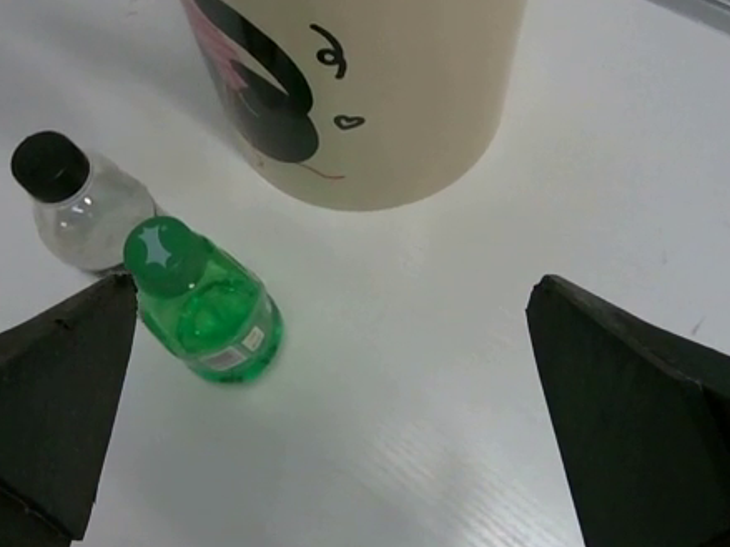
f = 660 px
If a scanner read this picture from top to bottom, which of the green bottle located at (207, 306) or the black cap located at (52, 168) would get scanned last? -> the green bottle
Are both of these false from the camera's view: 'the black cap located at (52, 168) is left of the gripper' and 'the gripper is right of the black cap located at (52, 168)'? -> no
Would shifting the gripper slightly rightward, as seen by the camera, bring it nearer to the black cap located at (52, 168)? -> no
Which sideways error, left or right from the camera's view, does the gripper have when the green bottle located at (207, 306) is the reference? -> right
